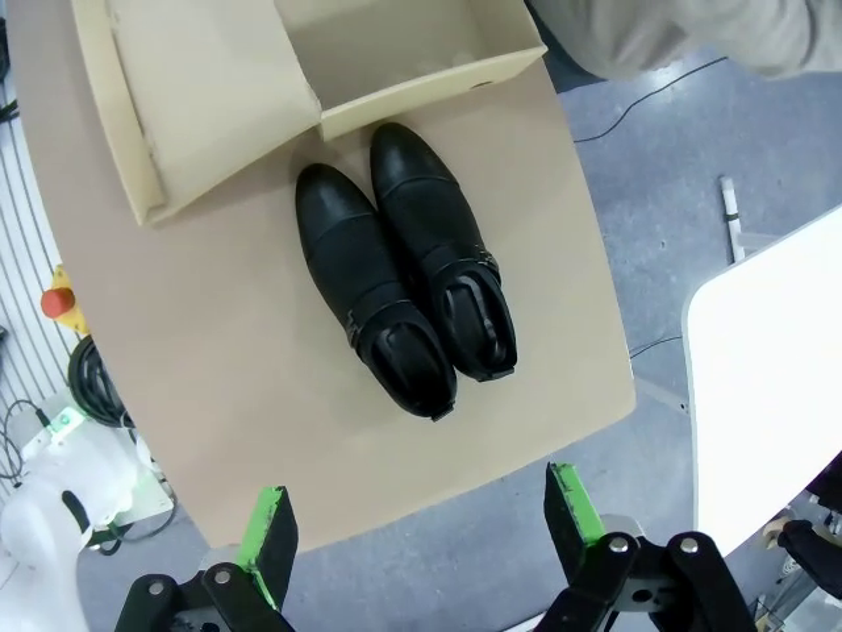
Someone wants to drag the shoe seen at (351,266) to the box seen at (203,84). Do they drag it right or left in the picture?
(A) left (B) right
(A) left
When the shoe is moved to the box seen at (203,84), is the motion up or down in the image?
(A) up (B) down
(A) up
